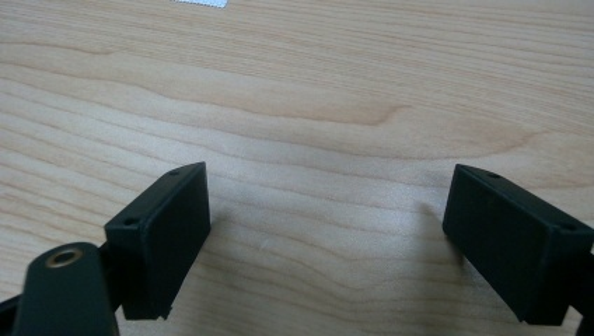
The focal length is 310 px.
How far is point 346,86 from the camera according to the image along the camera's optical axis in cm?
12.6

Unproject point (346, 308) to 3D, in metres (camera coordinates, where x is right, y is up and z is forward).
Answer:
(0.015, -0.041, 0.089)

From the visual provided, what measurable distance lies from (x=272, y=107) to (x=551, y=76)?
11.8 cm

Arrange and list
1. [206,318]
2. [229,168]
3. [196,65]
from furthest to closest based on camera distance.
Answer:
1. [196,65]
2. [229,168]
3. [206,318]

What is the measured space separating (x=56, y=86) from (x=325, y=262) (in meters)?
0.133

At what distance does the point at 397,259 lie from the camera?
0.095m

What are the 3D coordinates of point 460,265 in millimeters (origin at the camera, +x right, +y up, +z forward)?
(51, -30, 94)

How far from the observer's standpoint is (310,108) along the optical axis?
12.1 cm

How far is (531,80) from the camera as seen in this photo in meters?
0.127

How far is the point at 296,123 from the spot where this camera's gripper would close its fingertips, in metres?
0.026

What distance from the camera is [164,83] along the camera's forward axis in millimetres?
129

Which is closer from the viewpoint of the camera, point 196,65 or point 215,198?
point 215,198

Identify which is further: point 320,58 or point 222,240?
point 320,58

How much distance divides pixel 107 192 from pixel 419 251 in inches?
4.24

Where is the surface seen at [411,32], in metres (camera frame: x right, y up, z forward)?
(0.053, 0.063, 0.140)

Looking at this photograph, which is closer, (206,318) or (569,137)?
(206,318)

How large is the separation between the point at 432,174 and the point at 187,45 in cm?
11.9

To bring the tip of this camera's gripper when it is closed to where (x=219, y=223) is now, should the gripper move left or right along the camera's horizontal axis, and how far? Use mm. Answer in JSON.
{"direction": "left", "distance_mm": 35}

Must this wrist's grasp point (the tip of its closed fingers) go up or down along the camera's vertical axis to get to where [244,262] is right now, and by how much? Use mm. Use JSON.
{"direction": "down", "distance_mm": 23}

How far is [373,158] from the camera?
11.1 centimetres

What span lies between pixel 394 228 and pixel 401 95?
0.056m

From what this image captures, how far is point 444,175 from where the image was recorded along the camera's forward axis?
107 millimetres

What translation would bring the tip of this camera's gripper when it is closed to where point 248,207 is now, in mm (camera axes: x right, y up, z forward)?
(-25, -7, -9)

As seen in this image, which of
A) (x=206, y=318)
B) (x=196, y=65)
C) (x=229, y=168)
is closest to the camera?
(x=206, y=318)

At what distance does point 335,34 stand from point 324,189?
7.8 centimetres

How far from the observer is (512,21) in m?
0.143

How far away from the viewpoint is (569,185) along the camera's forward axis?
0.345ft
